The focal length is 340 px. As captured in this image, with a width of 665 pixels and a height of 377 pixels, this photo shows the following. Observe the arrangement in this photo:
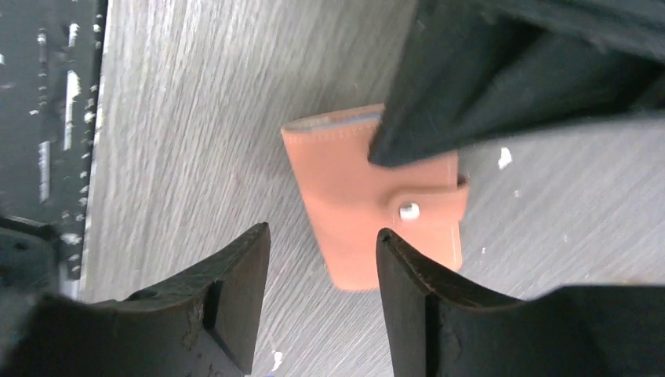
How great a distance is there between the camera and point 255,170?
175 mm

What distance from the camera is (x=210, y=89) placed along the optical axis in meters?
0.15

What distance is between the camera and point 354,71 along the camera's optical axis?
0.485 ft

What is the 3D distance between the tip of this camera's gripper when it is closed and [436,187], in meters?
0.06

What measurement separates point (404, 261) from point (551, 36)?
7.3cm

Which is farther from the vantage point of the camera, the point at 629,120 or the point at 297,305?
the point at 297,305

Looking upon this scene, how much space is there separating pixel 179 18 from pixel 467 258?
0.20 m

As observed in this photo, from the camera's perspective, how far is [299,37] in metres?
0.14

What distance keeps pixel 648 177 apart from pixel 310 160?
190 millimetres

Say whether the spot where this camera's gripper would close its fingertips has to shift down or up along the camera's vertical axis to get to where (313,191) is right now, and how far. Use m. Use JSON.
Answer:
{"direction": "up", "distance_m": 0.019}

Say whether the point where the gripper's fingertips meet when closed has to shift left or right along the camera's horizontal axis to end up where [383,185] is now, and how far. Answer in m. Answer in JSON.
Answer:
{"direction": "right", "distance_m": 0.029}

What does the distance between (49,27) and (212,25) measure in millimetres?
64

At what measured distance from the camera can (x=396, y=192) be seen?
0.16 m

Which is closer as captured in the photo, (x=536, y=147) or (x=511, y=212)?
(x=536, y=147)

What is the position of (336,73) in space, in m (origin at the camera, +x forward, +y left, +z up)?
(0.148, -0.003, 0.052)

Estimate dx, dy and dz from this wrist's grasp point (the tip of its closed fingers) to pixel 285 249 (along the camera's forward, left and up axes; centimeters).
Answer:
(5.8, 2.3, -1.6)

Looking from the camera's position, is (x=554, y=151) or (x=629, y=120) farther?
(x=554, y=151)

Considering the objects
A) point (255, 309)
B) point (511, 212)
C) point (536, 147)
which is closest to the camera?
point (255, 309)

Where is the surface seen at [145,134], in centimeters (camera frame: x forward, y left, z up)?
(16.1, 8.7, 2.8)

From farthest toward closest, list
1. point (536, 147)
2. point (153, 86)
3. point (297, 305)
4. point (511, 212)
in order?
point (297, 305) → point (511, 212) → point (536, 147) → point (153, 86)

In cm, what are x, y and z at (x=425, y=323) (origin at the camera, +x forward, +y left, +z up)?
(7.7, -2.2, -3.0)

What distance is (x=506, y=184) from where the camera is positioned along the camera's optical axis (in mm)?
186

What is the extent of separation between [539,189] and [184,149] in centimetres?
19.1

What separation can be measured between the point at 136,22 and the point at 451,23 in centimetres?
12.1

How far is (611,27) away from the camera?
0.07 meters

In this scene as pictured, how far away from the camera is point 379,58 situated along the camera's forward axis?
0.14 meters

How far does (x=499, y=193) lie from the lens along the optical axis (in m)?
0.19
